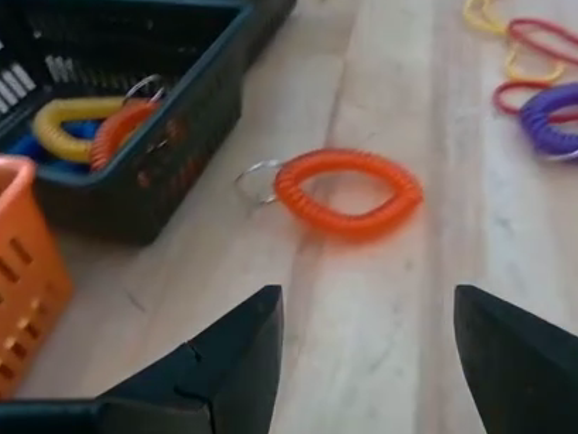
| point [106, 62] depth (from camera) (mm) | 252 |
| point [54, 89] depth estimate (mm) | 273 |
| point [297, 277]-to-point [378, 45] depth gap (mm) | 92 |
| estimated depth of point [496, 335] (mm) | 81 |
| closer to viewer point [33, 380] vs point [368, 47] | point [33, 380] |
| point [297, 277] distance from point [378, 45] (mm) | 159 |
